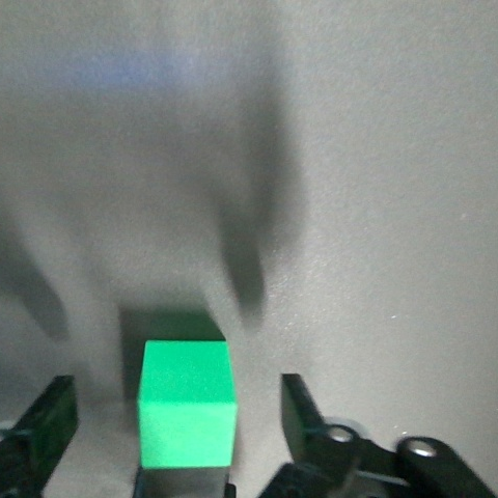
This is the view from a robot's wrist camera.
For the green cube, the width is 3.2 cm.
